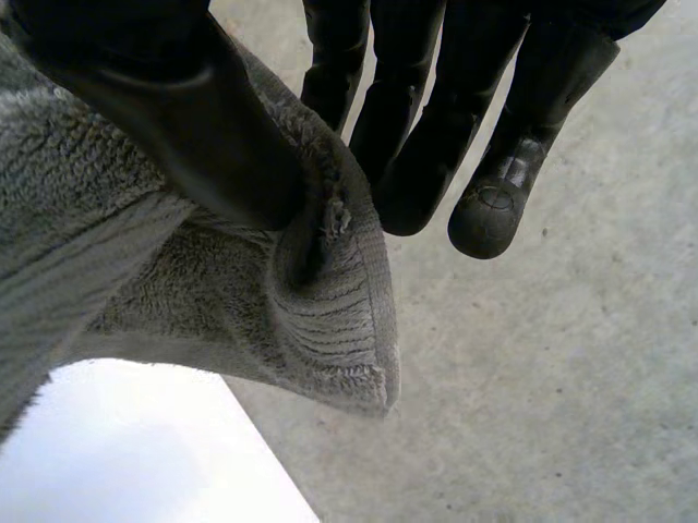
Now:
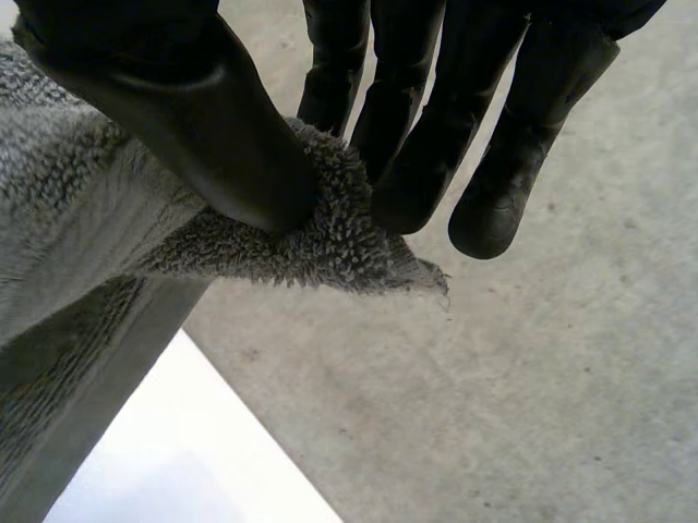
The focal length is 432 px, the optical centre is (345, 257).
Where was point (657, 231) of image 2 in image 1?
[641, 267]
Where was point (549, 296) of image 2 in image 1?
[531, 318]
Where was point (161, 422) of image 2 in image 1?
[148, 399]
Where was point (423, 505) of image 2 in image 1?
[389, 500]
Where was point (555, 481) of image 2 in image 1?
[516, 491]
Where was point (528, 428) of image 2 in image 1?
[496, 440]
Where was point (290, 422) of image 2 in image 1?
[271, 409]
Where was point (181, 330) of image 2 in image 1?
hidden
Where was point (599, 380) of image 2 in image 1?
[569, 402]
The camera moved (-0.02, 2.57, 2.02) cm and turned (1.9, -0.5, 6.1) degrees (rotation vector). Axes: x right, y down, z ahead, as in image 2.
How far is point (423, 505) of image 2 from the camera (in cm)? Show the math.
In image 1: (389, 500)
Lens distortion: small
Corrected for the turn = (389, 500) rotated by (-1.9, 0.5, -6.1) degrees = (421, 513)
Disparity in y = 513 - 505 = 8 px, too small to triangulate
Depth by eye ≈ 69.5 cm
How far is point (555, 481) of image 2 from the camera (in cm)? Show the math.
In image 1: (516, 491)
Lens distortion: small
Corrected for the turn = (516, 491) rotated by (-1.9, 0.5, -6.1) degrees = (549, 490)
Disparity in y = 490 - 481 = 9 px, too small to triangulate
Depth by eye ≈ 64.6 cm
